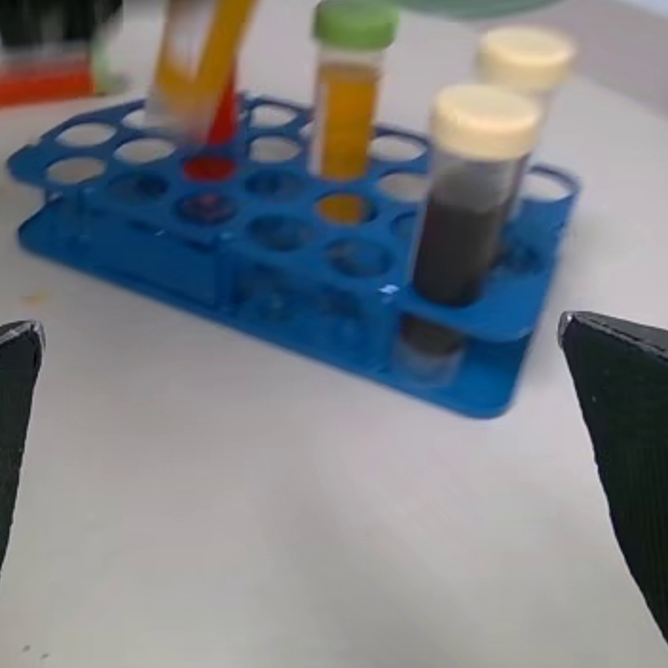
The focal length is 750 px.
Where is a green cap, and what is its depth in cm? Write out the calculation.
Pixel: (352, 21)
Opposite edges: (315, 23), (397, 23)
Size in pixels = 397 - 315 = 82 px
Actual size ≈ 3.1 cm
Distance = focal length · actual size / size in pixels = 750 · 3.1 / 82 = 28.4 cm
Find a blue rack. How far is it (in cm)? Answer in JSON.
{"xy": [241, 253], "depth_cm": 29.1}
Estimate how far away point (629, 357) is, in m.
0.085
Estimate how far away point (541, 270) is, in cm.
28.5
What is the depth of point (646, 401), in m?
0.081
